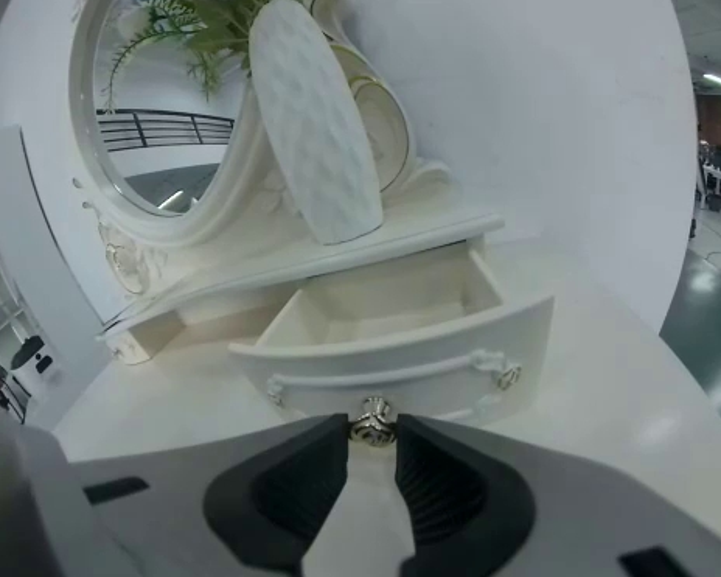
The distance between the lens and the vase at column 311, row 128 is 138 millimetres.
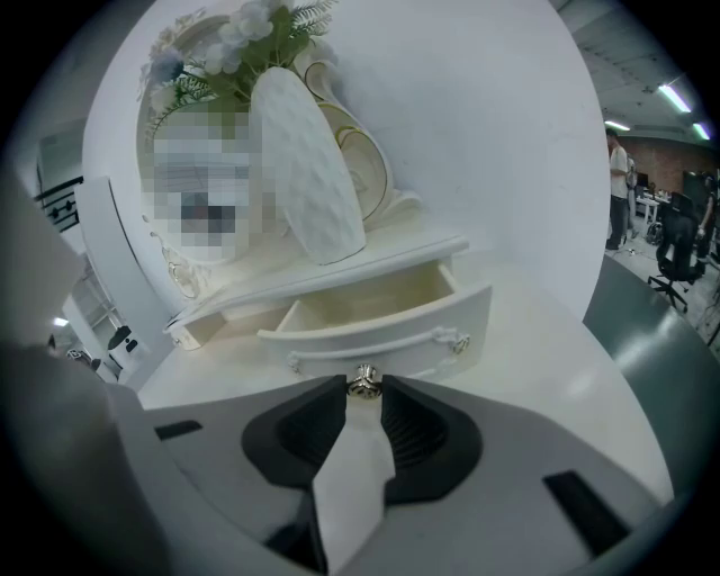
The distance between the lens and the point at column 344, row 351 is 113 millimetres.
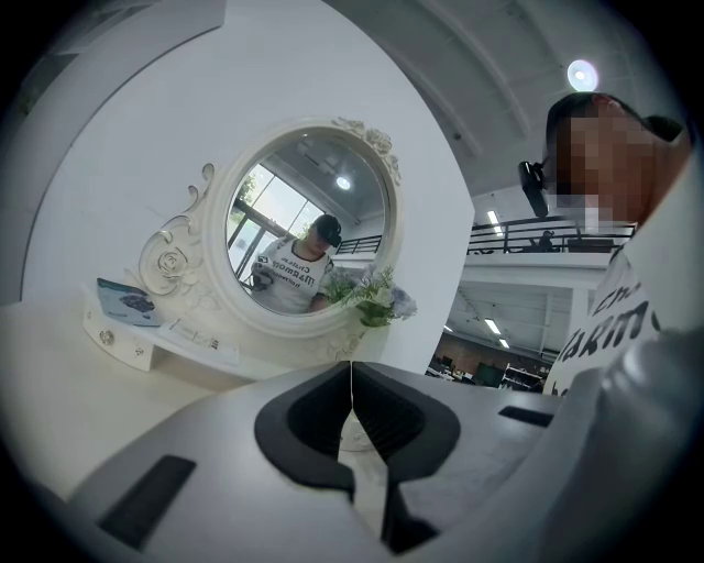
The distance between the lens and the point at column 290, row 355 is 401 millimetres.
